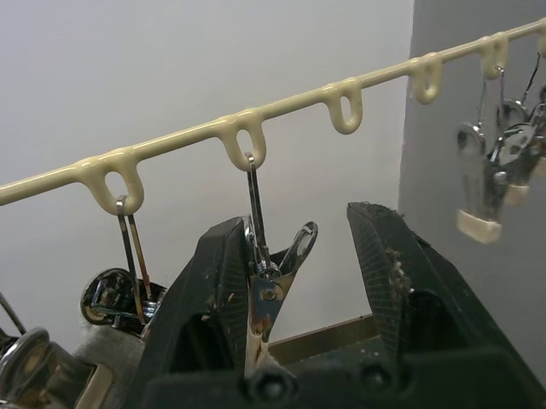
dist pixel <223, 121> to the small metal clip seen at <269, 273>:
52 millimetres
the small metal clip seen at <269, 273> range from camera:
113 millimetres
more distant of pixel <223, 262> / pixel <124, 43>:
pixel <124, 43>
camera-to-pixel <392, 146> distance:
760 millimetres
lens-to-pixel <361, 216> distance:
94 millimetres
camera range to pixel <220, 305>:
68 millimetres
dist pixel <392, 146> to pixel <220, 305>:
761 millimetres
